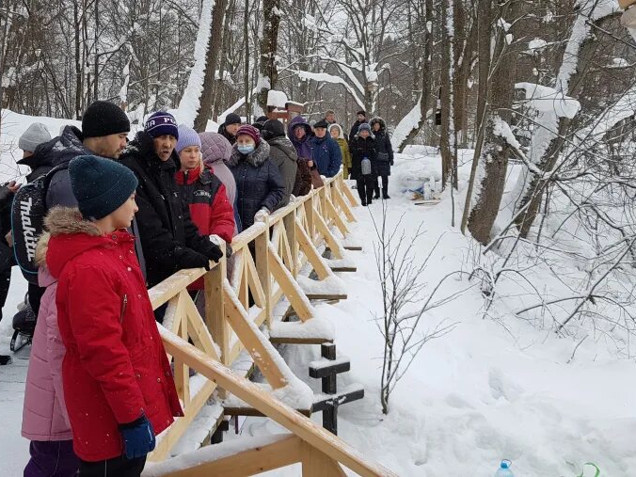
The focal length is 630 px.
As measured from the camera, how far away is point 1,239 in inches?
158

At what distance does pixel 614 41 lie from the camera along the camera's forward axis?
32.9 ft

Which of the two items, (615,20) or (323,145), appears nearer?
(615,20)

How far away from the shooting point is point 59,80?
2769 cm

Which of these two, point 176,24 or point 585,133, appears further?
point 176,24

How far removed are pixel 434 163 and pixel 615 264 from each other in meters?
7.11

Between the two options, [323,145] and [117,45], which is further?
[117,45]

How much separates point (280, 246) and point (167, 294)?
306 cm

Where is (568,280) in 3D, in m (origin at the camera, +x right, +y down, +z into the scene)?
(3.92, 0.66, 10.22)

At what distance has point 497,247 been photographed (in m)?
9.96

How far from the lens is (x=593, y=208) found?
8917 millimetres

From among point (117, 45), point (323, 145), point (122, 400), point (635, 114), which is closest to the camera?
point (122, 400)

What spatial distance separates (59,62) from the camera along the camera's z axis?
2540cm

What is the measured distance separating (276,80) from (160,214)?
805 centimetres

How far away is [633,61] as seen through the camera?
10091 millimetres

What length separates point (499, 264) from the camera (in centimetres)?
930

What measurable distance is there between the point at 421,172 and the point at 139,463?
12.8 meters

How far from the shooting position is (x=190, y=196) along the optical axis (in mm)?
3929

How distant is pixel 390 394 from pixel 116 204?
350cm

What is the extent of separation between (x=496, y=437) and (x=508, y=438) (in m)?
0.08

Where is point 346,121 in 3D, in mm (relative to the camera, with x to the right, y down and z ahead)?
(1754, -7279, 39727)

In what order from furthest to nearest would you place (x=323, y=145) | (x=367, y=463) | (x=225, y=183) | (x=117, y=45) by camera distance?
(x=117, y=45), (x=323, y=145), (x=225, y=183), (x=367, y=463)

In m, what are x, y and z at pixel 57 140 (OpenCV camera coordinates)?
(-1.40, -0.53, 3.33)
